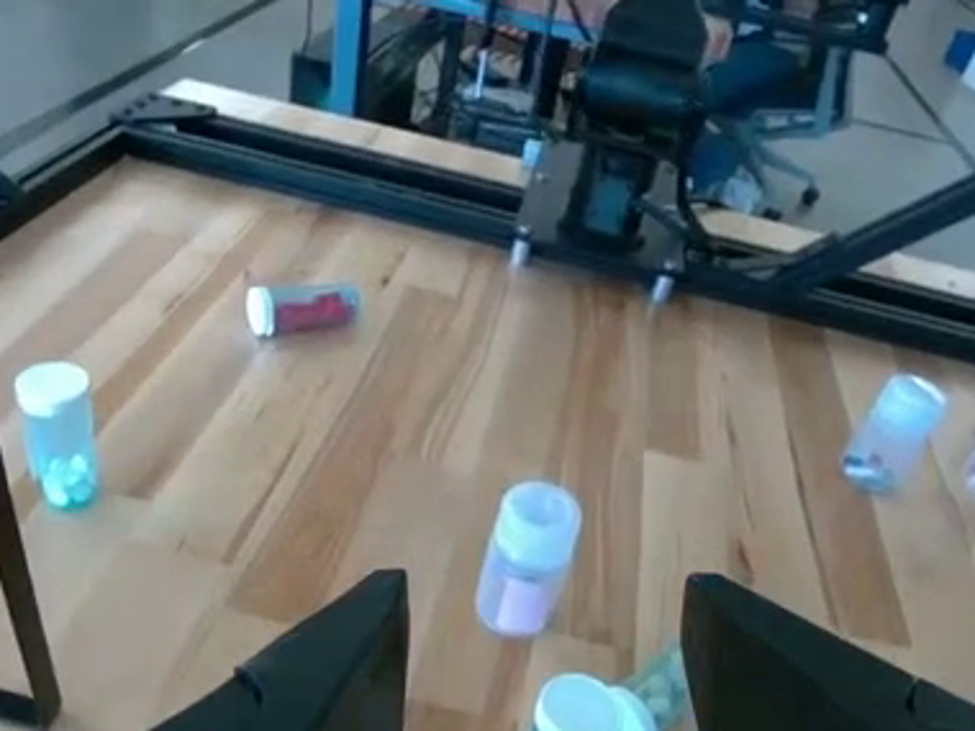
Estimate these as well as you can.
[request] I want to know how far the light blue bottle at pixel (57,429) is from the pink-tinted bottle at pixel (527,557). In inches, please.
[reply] 8 in
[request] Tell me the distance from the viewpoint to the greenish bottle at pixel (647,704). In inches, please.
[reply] 13 in
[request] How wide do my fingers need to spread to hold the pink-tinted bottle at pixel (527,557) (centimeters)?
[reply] 3 cm
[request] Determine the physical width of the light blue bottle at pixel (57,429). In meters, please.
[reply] 0.03 m
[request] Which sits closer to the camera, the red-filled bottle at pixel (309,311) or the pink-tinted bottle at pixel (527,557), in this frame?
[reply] the pink-tinted bottle
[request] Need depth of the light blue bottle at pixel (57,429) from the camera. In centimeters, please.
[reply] 33 cm
